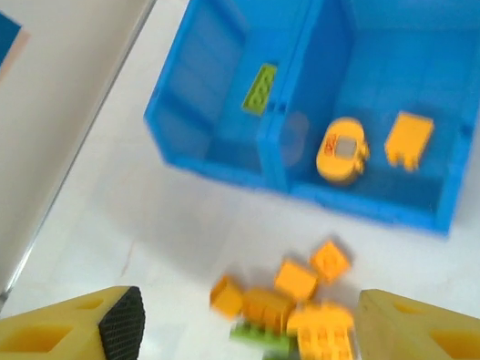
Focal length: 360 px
Operator: After mirroring the image left-to-right, on which side of the gripper, left or right, would the orange lego seen at (296, 281) sit?
Robot: left
Operator: From the camera's view, to sweep the orange lego seen at (296, 281) away from the gripper, do you sweep to the left?
Robot: no
